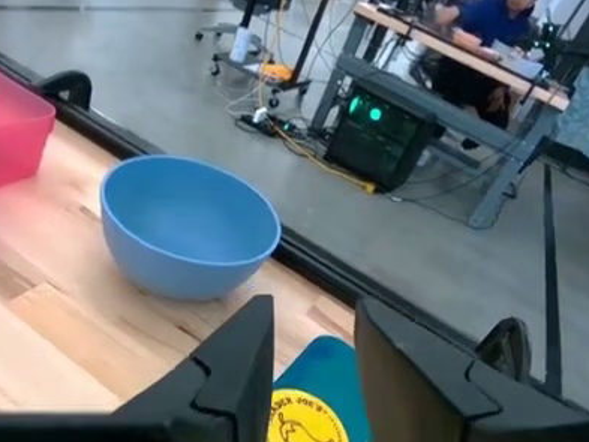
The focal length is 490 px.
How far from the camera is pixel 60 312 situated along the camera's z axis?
350 millimetres

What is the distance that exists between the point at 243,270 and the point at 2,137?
237 millimetres

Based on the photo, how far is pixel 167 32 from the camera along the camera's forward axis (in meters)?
3.977

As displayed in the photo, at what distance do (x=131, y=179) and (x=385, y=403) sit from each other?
37.4 cm

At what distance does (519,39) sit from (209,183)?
322.8 centimetres

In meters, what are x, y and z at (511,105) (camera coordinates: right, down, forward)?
(1.302, -0.692, 3.006)

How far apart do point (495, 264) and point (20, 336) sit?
279.1 cm

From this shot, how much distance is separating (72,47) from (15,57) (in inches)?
17.67

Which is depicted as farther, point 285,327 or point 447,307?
point 447,307

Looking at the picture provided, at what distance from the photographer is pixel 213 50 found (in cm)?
401.1

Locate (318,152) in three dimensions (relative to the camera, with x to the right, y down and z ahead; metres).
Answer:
(0.145, -0.428, 3.068)

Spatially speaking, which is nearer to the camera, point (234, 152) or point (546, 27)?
point (234, 152)

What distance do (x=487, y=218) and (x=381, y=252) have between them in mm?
1038

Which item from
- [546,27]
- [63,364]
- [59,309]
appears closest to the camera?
[63,364]

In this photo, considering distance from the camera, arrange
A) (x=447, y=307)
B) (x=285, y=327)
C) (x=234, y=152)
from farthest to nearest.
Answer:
(x=234, y=152)
(x=447, y=307)
(x=285, y=327)

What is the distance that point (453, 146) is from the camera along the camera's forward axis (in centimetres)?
349.4

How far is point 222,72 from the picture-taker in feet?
11.905

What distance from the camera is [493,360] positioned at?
49.6 centimetres

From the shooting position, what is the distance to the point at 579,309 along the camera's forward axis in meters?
2.714

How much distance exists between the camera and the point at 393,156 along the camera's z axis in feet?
9.518

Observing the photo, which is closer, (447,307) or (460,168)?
(447,307)

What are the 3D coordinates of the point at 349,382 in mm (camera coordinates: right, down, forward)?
(38, 111, 334)

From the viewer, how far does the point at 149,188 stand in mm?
436
